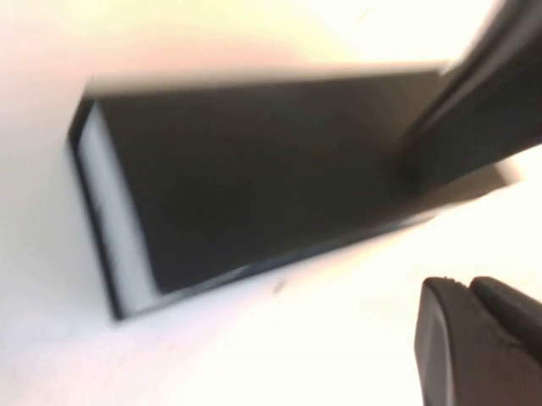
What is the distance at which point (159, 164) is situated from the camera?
174mm

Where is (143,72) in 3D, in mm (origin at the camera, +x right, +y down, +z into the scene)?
(-57, -64, 238)

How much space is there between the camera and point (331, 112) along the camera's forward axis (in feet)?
0.71

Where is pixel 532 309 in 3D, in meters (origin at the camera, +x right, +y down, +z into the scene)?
(0.048, 0.018, 0.094)

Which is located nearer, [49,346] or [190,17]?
[49,346]

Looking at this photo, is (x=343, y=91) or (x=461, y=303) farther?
(x=343, y=91)

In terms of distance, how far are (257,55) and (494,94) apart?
0.463 feet

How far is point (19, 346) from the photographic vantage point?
0.602 feet

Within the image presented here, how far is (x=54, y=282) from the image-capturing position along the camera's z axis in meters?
0.19

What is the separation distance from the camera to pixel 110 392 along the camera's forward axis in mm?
192

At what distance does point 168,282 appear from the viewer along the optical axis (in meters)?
0.16

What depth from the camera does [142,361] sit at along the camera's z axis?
0.20 m

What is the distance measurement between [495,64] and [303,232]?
84 mm

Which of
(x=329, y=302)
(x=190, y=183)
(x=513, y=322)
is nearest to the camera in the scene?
(x=513, y=322)

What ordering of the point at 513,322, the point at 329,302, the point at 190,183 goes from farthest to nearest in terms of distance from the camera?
the point at 329,302 > the point at 190,183 > the point at 513,322

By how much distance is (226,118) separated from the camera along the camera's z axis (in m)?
0.19

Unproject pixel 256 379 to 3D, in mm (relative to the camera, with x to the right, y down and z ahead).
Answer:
(-5, 72, 218)

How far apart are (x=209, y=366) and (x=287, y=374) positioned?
0.04 meters

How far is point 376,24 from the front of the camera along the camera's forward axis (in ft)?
1.05

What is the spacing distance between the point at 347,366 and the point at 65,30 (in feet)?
0.65

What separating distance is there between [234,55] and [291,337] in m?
0.14

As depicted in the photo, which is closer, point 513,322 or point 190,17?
point 513,322

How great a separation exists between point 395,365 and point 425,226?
3.23 inches
